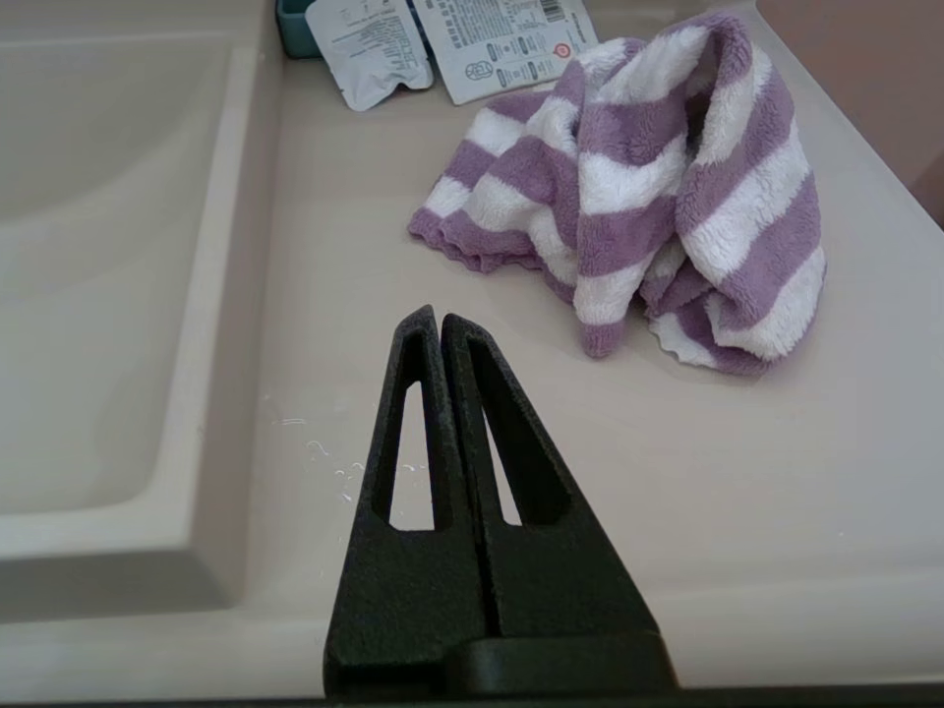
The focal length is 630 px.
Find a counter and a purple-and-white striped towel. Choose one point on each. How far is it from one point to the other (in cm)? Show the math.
Counter: at (750, 472), depth ≈ 26.5 cm
Purple-and-white striped towel: at (642, 198), depth ≈ 26.5 cm
Offset across the image ≈ 12.5 cm
Depth offset = 26.5 - 26.5 = 0.0 cm
Total distance = sqrt(offset across the image^2 + depth offset^2) = sqrt(12.5^2 + 0.0^2) = 12.5 cm
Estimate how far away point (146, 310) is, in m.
0.354
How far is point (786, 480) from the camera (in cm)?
26.1
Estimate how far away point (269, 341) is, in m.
0.318
